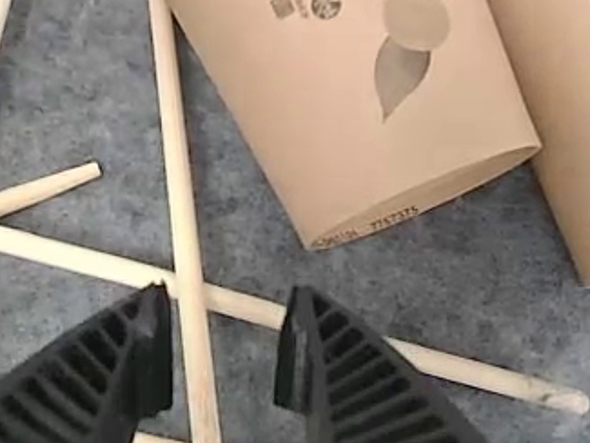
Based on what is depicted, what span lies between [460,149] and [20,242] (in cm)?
9.6

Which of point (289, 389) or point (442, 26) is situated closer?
point (289, 389)

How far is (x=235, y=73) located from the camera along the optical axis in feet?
0.552

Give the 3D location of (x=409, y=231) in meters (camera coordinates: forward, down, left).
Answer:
(0.204, 0.002, -0.028)

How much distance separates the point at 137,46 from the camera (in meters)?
0.212

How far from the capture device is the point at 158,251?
194 millimetres

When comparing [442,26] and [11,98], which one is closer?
[442,26]

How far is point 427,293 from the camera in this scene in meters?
0.199

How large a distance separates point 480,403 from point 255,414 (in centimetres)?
5.1

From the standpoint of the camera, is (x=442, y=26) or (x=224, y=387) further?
(x=224, y=387)

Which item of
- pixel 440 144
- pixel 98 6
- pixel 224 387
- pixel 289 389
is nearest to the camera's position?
pixel 289 389

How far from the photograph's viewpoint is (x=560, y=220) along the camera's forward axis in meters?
0.191

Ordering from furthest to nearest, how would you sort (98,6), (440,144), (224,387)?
(98,6) → (224,387) → (440,144)

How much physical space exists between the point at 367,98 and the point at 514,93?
0.033 metres

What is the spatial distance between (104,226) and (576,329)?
0.377ft

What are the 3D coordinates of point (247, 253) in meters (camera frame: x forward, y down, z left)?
(0.196, 0.008, 0.011)

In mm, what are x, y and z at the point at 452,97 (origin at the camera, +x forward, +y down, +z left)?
(155, -23, -30)

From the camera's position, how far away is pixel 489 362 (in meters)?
0.196

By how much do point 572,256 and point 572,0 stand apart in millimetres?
58

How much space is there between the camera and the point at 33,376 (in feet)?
0.341

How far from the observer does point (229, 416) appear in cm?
18.3

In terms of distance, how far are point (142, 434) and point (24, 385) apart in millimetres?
75

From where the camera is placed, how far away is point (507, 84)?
0.166m
